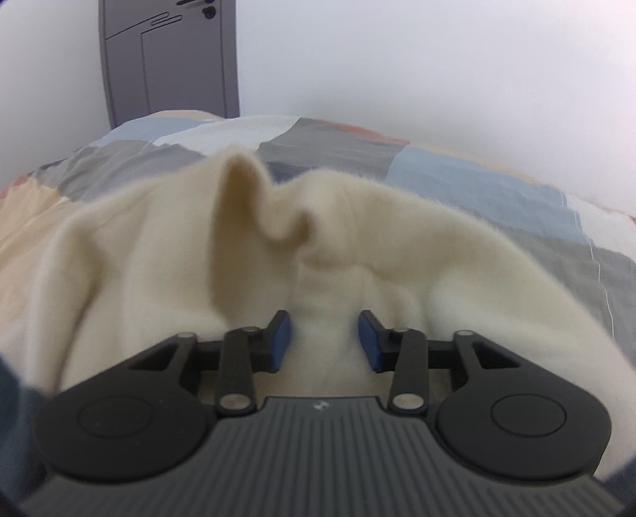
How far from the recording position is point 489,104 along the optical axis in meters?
0.692

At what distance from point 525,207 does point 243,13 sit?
39.95 inches

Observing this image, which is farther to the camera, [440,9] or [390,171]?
[440,9]

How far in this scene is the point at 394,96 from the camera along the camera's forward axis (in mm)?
789

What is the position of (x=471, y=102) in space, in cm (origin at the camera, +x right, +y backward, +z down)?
(43.1, -71.1, -41.3)

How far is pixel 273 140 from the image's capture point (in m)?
0.419

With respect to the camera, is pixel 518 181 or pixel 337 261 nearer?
pixel 337 261

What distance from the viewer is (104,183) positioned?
318mm

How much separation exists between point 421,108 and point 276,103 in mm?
488

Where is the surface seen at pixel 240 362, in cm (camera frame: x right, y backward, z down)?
(-2.3, -7.4, 3.3)

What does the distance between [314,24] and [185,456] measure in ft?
3.244

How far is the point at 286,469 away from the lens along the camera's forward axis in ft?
0.133

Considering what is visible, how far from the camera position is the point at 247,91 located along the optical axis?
0.938m

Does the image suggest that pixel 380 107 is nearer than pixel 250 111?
Yes

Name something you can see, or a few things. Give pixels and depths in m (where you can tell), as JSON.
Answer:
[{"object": "grey door", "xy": [170, 59], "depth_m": 0.936}, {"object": "cream fabric", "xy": [325, 302]}]

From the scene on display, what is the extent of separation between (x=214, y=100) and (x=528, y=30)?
3.667 ft

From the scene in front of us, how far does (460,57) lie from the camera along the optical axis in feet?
2.110

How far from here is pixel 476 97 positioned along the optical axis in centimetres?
69.6
